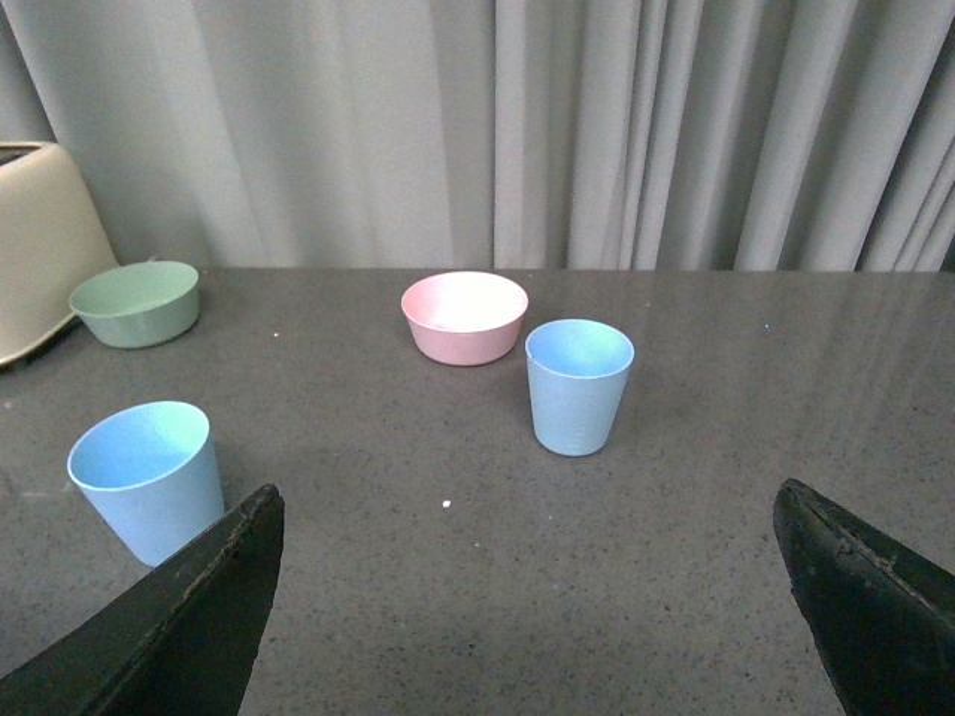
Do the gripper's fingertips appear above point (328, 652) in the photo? Yes.
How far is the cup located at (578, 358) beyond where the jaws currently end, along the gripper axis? 0.328 m.
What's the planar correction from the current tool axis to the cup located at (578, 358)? 0.069 m to the right and 0.158 m down.
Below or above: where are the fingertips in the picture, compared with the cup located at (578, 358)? Below.
